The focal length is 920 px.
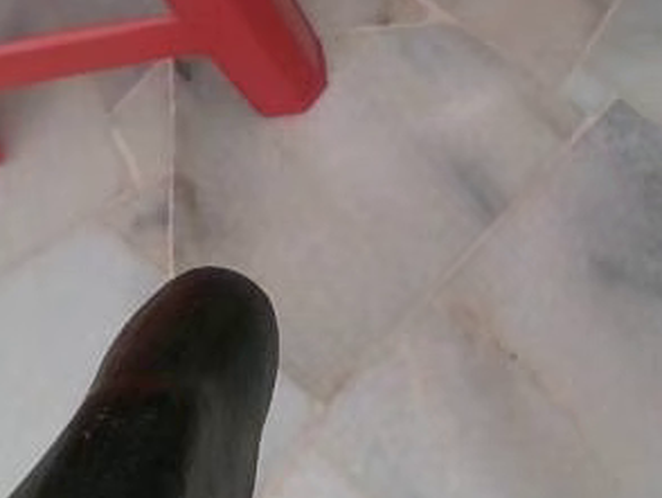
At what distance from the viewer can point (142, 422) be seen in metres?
0.072

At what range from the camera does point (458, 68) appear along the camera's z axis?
749mm

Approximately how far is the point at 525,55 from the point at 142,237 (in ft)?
1.132

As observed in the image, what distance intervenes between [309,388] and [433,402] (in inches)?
3.74

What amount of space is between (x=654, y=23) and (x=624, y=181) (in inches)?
5.44

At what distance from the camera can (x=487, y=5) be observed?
762mm

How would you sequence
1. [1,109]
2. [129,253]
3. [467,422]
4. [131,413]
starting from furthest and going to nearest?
[1,109]
[129,253]
[467,422]
[131,413]

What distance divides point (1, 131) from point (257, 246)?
0.869ft

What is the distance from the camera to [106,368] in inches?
3.29

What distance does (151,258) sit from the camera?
29.94 inches

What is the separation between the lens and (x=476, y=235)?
0.701 metres

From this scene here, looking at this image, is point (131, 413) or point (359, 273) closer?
point (131, 413)

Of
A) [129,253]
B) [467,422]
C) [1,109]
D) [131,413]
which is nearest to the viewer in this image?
[131,413]

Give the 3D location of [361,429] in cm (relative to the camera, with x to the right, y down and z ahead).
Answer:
(2.2, 13.4, 67.3)

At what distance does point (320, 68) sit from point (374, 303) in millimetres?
203

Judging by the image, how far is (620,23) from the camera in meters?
0.728

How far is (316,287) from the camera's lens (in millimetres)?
718

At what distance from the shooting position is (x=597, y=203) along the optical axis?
687mm

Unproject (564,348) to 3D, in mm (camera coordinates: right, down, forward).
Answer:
(170, 73, 658)

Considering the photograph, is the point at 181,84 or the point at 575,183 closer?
the point at 575,183

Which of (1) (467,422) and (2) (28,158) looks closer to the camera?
(1) (467,422)

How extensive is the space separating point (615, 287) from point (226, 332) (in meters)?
0.612

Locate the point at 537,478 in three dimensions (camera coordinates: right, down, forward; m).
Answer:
(0.145, 0.163, 0.633)
